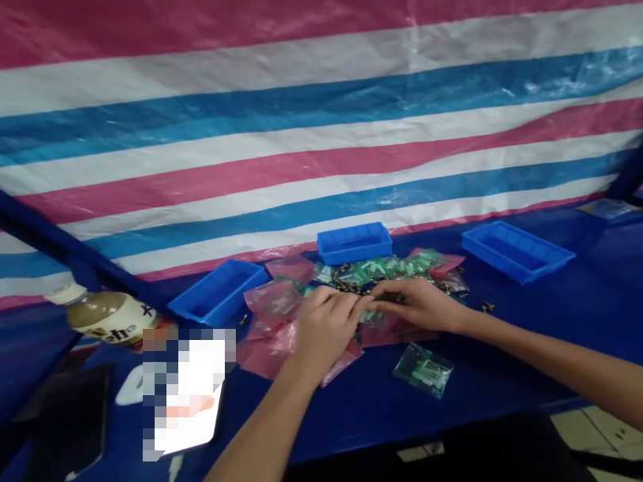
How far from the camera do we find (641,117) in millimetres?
370

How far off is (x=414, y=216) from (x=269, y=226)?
32.9cm

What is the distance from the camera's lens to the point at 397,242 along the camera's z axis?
549 millimetres

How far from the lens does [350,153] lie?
444 mm

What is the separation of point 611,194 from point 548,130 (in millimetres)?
306

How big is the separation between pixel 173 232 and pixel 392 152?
0.480 metres

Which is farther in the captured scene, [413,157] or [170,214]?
[170,214]

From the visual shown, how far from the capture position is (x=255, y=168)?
1.521 ft

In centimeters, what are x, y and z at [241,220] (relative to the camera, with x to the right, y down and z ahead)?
(-16.4, -6.0, 54.3)

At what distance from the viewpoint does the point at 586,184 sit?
0.484 m

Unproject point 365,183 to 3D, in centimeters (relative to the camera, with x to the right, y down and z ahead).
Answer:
(9.7, -16.5, 51.5)

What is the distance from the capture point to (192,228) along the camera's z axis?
0.544 meters

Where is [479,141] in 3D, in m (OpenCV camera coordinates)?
(0.298, -0.248, 0.418)

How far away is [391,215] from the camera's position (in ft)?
1.827

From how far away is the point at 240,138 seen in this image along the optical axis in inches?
16.92

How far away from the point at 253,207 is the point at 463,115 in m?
0.443

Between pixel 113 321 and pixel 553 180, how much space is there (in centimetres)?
84.8

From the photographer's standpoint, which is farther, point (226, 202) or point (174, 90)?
point (226, 202)

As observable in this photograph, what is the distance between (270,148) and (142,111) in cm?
18.3

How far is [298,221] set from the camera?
0.567 meters

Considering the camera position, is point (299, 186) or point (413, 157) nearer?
point (413, 157)
